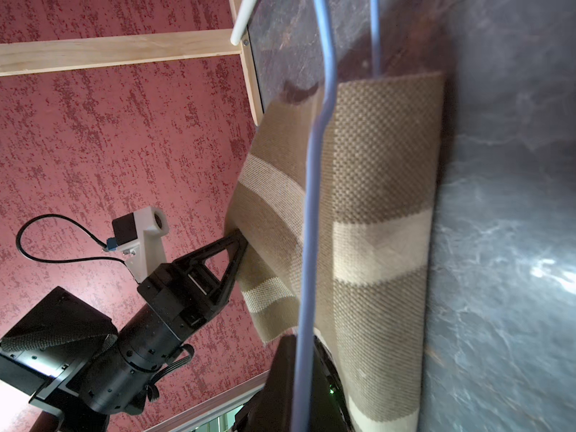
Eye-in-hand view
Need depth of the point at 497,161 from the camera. 9.0 cm
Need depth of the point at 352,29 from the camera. 14.5 cm
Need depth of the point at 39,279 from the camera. 47.4 cm
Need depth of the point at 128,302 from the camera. 54.1 cm
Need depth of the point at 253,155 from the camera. 27.1 cm
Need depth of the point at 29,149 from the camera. 42.0 cm
